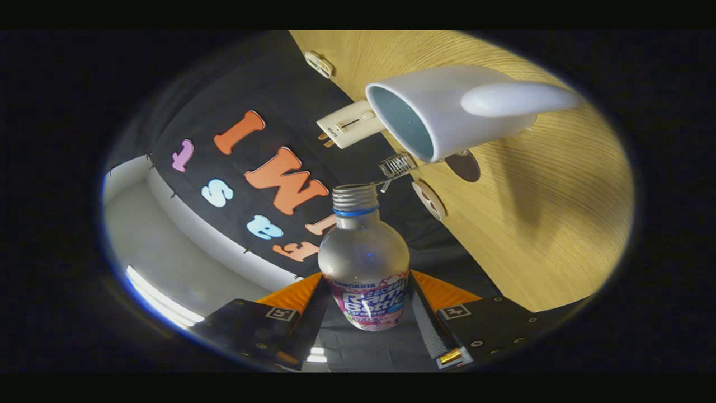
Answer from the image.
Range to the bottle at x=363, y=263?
106 millimeters from the camera.
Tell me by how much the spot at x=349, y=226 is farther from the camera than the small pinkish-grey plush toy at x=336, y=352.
I can't tell, because I don't see any small pinkish-grey plush toy.
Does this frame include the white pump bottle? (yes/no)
no
